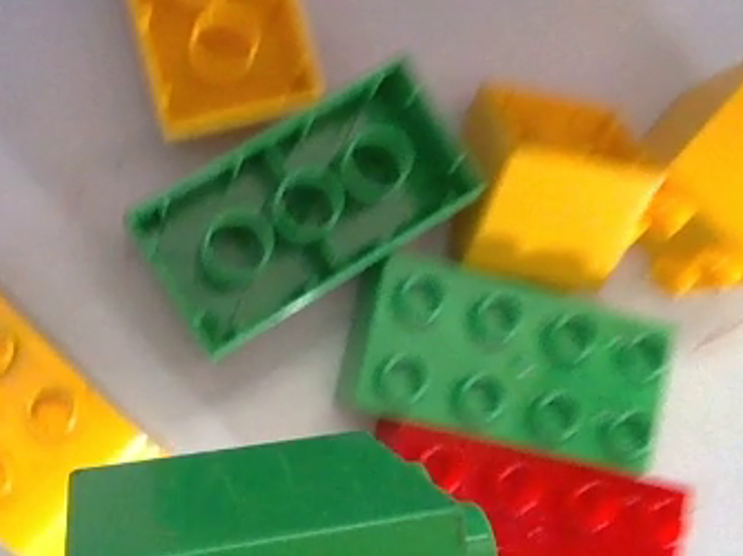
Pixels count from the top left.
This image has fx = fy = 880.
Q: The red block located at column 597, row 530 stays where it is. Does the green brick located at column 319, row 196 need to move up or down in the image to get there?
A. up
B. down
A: B. down
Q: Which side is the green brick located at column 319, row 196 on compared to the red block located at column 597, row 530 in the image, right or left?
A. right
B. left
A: B. left
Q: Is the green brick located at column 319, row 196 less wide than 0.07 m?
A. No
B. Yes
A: B. Yes
